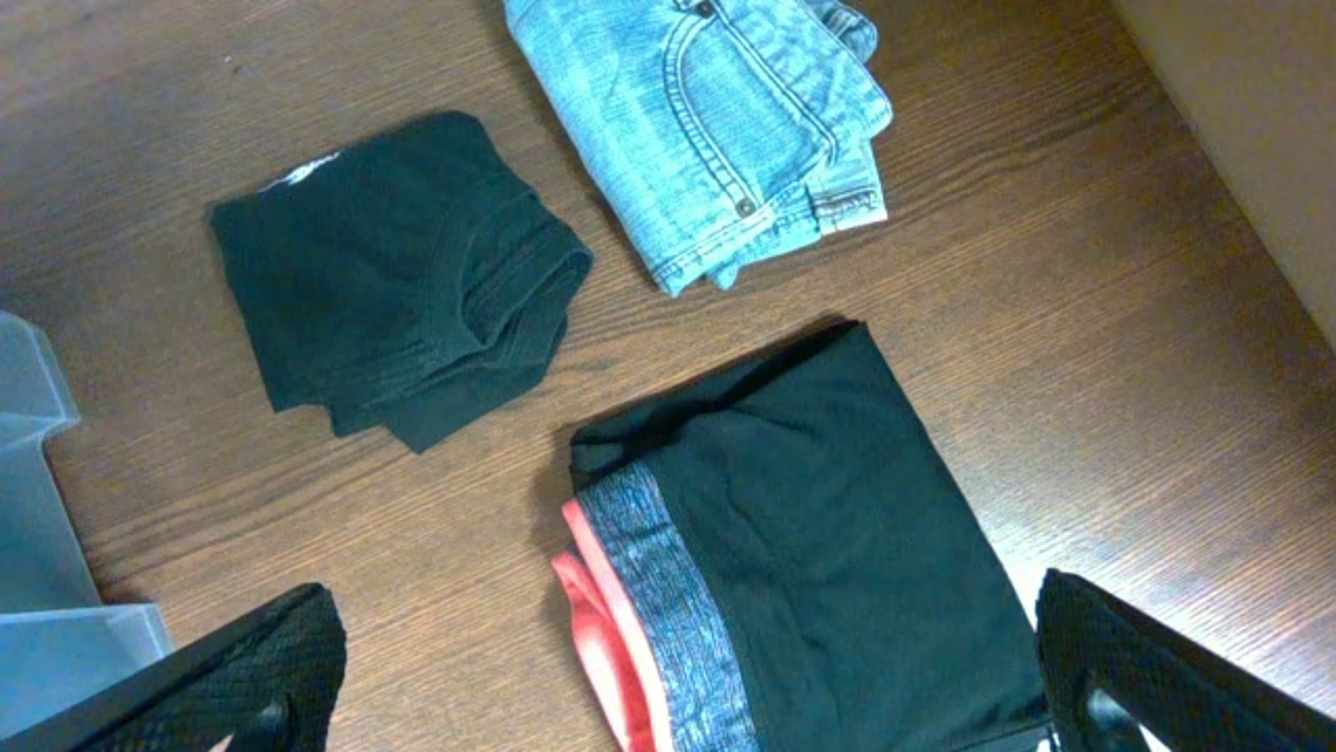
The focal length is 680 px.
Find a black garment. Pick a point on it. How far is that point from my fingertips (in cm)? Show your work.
Where the fingertips would meet: pixel (660, 622), depth ≈ 9.5 cm
Black garment: pixel (406, 262), depth ≈ 33.8 cm
Ahead = object depth − fingertip depth = 33.8 − 9.5 = 24.3 cm
Right of the fingertips ≈ -12.8 cm
Down from the fingertips ≈ -9.1 cm
Straight-line distance = √(ahead² + right² + down²) = √(24.3² + (-12.8)² + (-9.1)²) = 28.9 cm
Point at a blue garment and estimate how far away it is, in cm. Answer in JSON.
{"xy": [721, 103], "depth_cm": 35.1}
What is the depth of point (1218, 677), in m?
0.07
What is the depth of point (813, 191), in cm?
35.1
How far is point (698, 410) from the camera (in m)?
0.36
